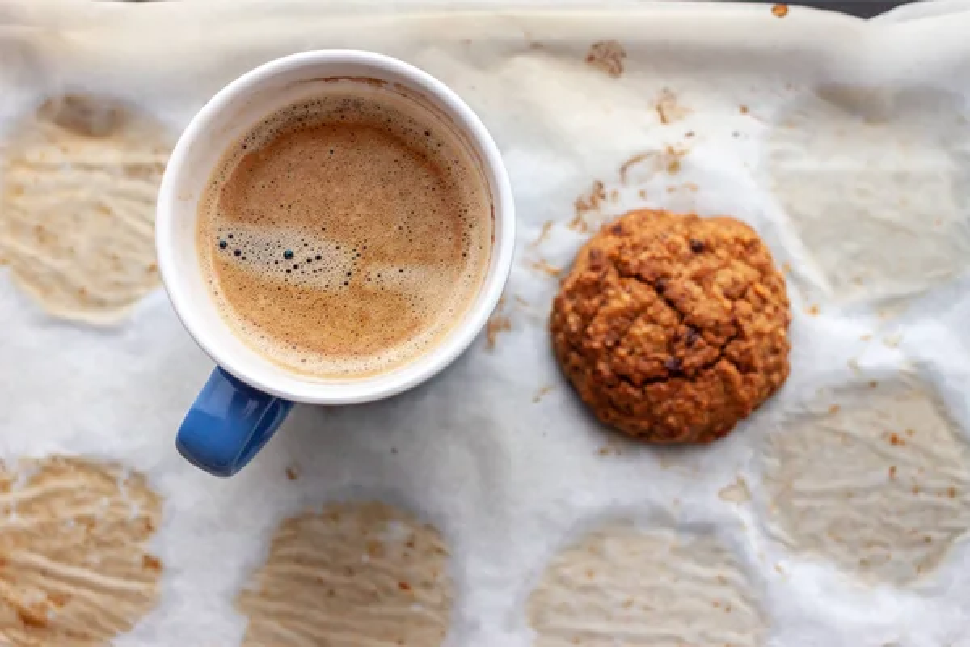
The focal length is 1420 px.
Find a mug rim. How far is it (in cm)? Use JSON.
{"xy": [353, 385], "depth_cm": 34.0}
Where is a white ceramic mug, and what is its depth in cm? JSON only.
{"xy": [243, 367], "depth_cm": 33.3}
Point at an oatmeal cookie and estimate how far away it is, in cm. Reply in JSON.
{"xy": [673, 325], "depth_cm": 38.0}
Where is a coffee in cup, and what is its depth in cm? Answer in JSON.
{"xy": [345, 232], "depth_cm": 35.1}
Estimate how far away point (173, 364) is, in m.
0.402
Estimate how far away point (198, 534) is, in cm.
40.1
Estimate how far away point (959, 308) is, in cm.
40.1
